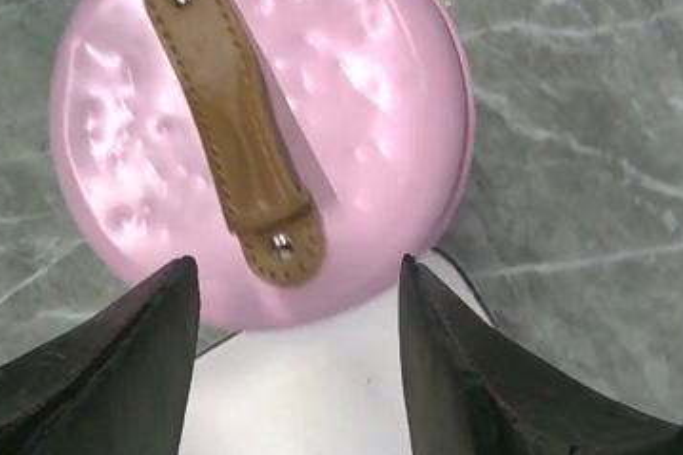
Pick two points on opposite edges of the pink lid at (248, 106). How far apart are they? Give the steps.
Real size ~ 10.6 cm
Edge pixels: (74, 13), (452, 215)
Size in the image = sqrt((452 - 74)**2 + (215 - 13)**2) = 429 px
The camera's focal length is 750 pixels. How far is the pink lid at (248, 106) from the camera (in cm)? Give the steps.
Distance = focal length * real size / size in the image = 750 * 10.6 / 429 = 18.5 cm
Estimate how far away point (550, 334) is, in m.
0.334
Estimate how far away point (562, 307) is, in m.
0.332
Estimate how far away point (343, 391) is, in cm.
33.3
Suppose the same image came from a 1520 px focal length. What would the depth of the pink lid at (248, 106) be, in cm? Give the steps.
Distance = focal length * real size / size in the image = 1520 * 10.6 / 429 = 37.6 cm
